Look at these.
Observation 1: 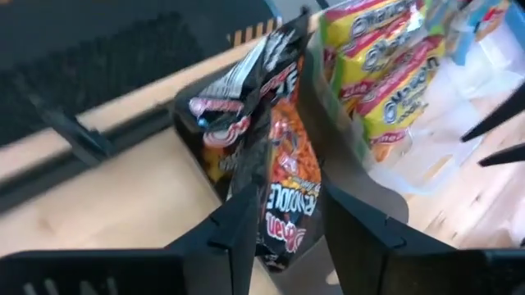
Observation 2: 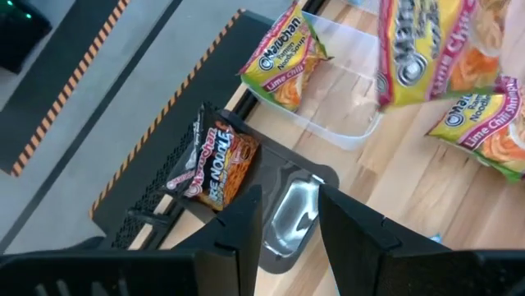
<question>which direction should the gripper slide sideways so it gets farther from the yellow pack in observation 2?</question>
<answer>Left.</answer>
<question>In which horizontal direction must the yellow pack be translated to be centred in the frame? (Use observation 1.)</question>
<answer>Left.</answer>
